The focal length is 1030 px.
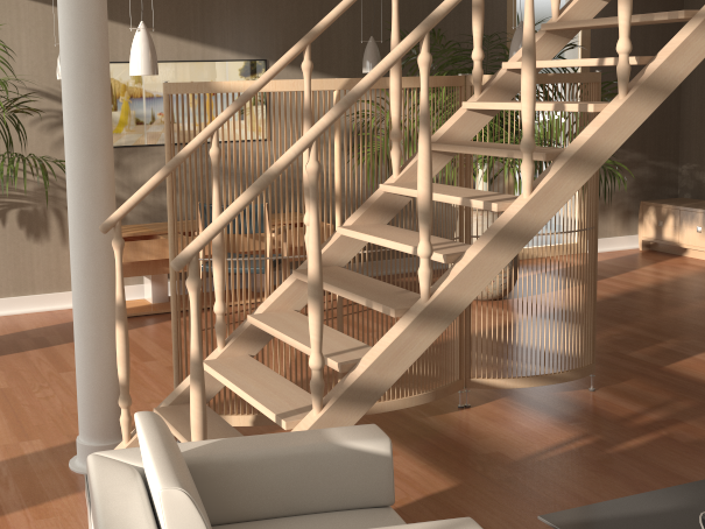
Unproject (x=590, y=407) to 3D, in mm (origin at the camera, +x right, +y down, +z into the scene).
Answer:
(1168, 703, 5272)

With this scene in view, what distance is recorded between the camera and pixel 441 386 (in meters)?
5.10

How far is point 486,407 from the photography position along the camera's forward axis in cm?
526

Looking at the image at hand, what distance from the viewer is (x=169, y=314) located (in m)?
7.34

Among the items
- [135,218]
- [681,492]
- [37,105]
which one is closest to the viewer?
[681,492]

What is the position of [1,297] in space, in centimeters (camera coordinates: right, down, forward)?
(-254, 24, 733)

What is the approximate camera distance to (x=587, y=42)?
30.8 feet

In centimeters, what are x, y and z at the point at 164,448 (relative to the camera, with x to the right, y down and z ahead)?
(-47, 46, 257)

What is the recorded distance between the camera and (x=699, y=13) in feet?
13.2

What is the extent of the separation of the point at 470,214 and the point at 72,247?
1941 millimetres

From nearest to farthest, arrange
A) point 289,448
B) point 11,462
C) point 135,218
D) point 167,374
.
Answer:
1. point 289,448
2. point 11,462
3. point 167,374
4. point 135,218

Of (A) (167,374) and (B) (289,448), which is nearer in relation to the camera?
(B) (289,448)

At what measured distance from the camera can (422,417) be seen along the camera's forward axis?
510 cm

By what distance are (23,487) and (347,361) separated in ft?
5.20

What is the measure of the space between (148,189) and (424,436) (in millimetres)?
1767

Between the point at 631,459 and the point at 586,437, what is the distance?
30cm

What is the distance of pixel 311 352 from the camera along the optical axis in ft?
11.3

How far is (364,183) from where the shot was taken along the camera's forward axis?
8.56m

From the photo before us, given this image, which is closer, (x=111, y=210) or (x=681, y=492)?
(x=681, y=492)

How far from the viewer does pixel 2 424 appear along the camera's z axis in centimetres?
497

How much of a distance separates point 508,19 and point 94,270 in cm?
573

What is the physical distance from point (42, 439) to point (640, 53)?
6.96m

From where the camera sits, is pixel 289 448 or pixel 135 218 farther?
pixel 135 218
